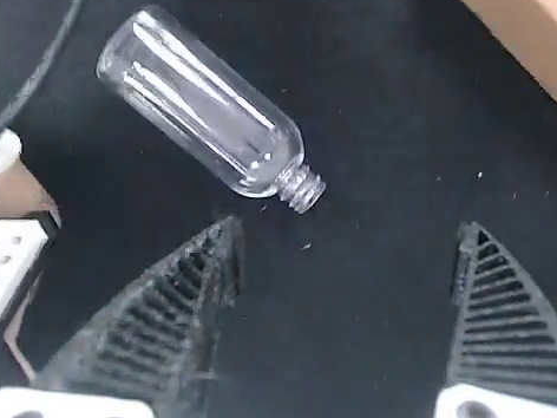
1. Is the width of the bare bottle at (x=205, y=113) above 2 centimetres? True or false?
True
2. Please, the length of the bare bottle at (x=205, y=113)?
12.2 centimetres
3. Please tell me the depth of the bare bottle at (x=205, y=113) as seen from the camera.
24.5 centimetres
